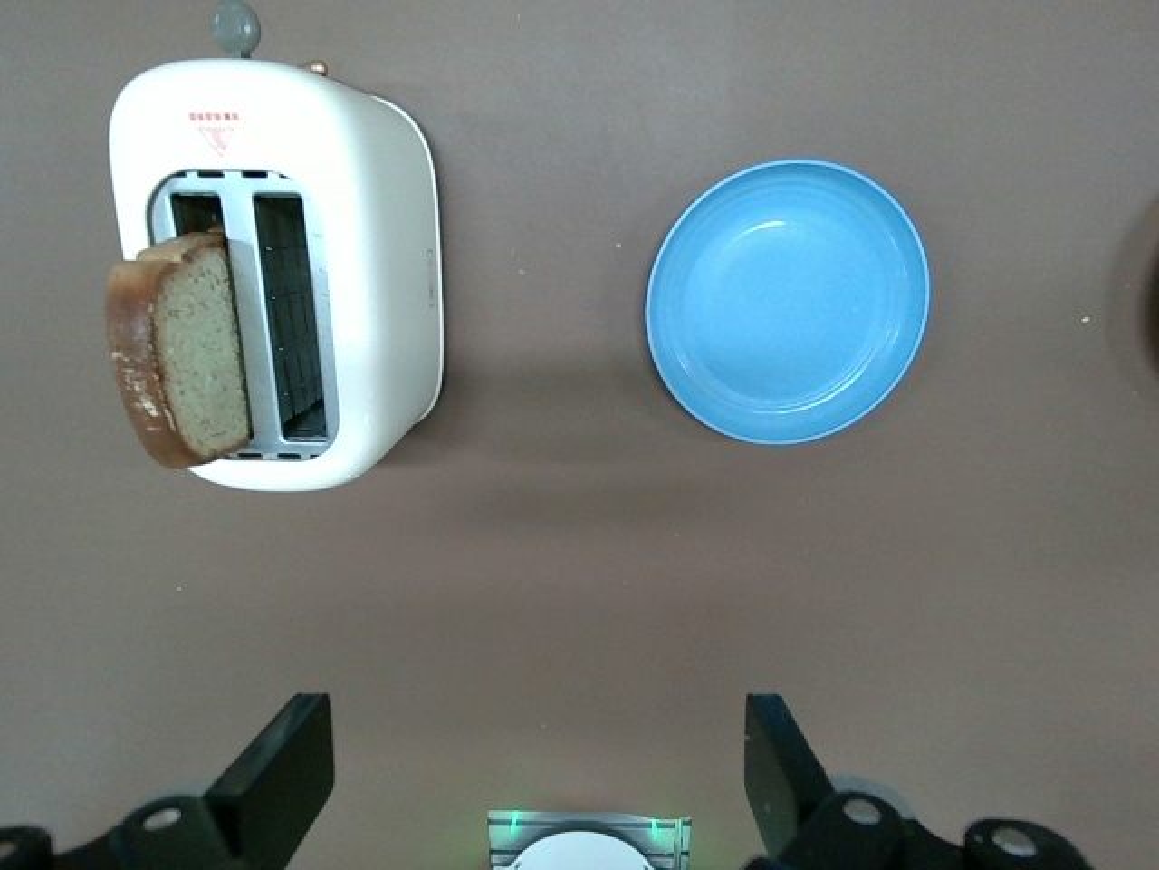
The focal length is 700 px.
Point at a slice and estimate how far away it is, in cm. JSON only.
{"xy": [174, 343], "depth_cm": 31.2}
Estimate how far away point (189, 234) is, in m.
0.345
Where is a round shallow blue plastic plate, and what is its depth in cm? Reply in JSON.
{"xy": [786, 312], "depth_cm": 51.0}
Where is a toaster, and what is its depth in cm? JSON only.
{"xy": [312, 171], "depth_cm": 34.0}
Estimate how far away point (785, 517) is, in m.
0.566
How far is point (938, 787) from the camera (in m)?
0.647
